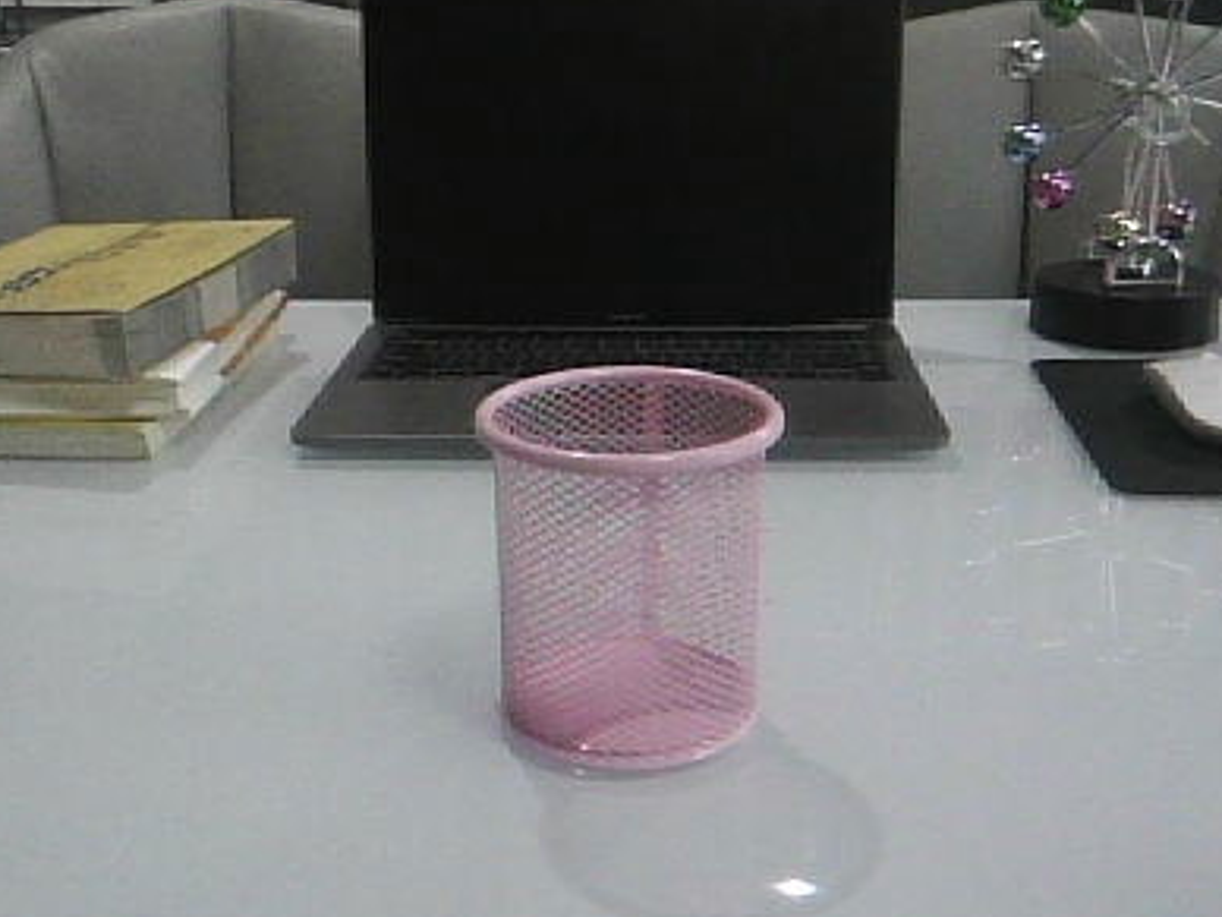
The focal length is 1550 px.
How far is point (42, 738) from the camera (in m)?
0.482
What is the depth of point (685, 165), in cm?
87.3
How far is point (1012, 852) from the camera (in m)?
0.420
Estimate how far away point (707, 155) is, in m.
0.873
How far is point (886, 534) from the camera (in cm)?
63.4
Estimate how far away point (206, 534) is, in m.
0.636
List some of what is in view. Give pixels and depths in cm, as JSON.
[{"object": "grey open laptop", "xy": [666, 159], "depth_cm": 87.3}, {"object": "ferris wheel desk toy", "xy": [1132, 285], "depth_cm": 88.4}, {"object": "middle white book", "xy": [184, 379], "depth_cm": 72.5}, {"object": "pink mesh pen holder", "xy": [631, 499], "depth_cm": 41.9}]
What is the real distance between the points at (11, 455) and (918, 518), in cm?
41.1
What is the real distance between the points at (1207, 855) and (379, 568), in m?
0.327
